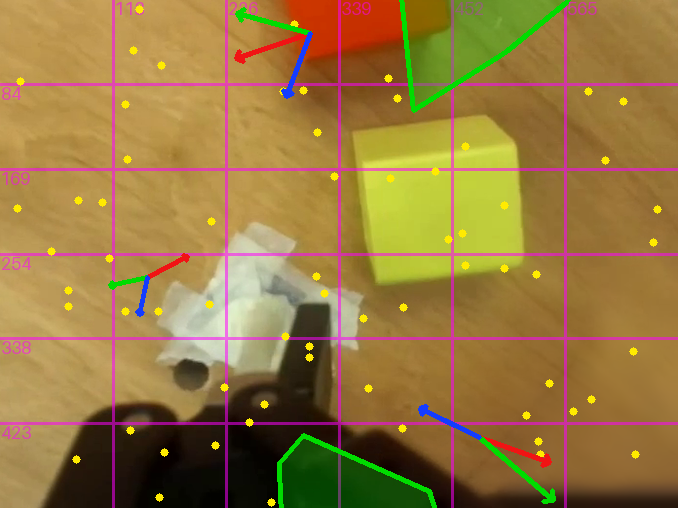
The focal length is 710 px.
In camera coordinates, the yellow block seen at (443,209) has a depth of 15 cm.
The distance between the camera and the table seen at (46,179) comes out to 18 cm.
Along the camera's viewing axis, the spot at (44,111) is 17 cm out.
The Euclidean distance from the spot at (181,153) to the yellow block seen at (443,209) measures 7 cm.
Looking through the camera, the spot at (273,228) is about 18 cm away.
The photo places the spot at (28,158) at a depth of 18 cm.
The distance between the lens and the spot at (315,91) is 18 cm.
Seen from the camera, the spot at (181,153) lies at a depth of 18 cm.
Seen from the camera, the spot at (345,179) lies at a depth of 18 cm.
